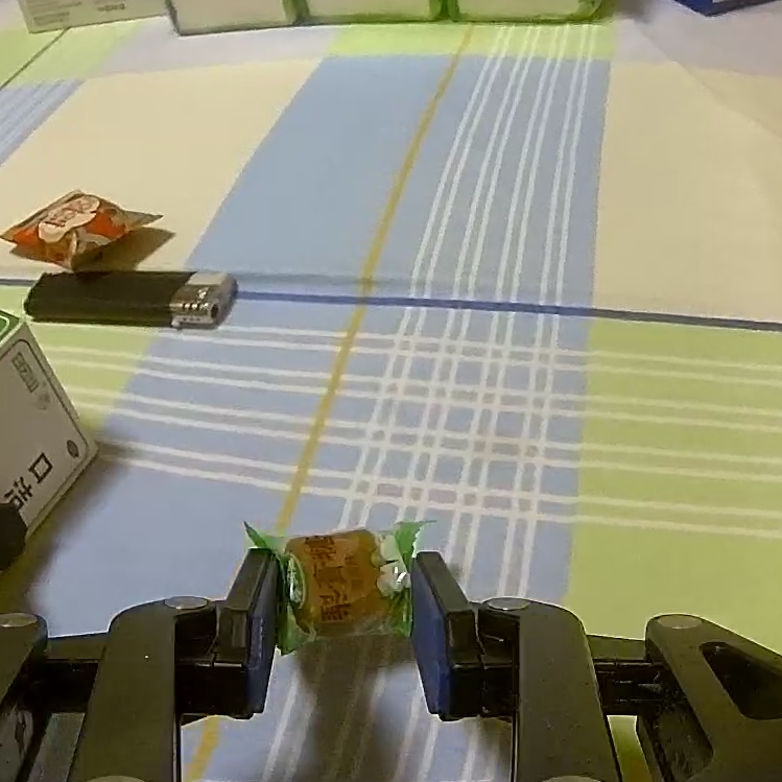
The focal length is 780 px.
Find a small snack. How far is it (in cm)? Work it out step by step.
Position in the image: (341, 582)
Edge pixels: (334, 533), (336, 636)
Size in pixels = sqrt((336 - 334)**2 + (636 - 533)**2) = 103 px
True size ~ 2.0 cm
Distance = focal length * true size / size in pixels = 780 * 2.0 / 103 = 15.1 cm
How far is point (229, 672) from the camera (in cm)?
9.3
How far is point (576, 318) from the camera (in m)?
0.238
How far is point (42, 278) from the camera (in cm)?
29.0
